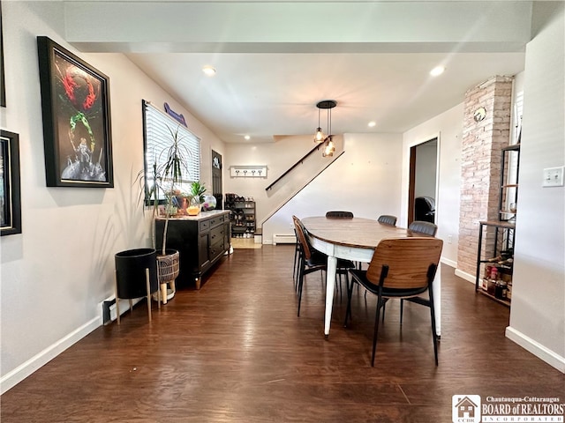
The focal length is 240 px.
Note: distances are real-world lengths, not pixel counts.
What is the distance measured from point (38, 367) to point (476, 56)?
456 cm

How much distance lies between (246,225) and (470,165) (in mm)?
5151

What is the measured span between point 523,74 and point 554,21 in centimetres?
160

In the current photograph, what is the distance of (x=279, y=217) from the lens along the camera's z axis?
5.70 m

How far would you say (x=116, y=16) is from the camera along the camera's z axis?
5.94 feet

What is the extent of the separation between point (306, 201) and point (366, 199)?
1423mm

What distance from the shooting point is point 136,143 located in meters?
2.67

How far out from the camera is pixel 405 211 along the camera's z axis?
18.0ft

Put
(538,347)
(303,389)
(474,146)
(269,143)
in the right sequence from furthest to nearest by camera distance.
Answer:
(269,143) > (474,146) > (538,347) > (303,389)

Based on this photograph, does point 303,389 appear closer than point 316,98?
Yes

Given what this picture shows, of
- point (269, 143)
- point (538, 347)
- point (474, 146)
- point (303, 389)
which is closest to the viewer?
point (303, 389)

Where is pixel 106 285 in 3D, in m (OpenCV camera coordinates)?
(-1.64, 0.69, 2.23)

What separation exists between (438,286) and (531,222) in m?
0.84

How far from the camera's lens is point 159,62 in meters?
2.57

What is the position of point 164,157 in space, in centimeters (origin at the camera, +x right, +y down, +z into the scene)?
(-165, -76, 336)

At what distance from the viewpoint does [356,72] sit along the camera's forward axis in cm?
278

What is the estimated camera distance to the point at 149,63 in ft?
8.49

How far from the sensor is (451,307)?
2514 mm

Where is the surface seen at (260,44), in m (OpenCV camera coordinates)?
(-0.17, -1.29, 1.84)

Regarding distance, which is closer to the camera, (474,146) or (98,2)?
(98,2)

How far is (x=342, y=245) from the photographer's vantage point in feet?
5.95

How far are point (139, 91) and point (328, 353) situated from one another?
3.25 meters

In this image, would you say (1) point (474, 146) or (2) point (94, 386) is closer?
(2) point (94, 386)
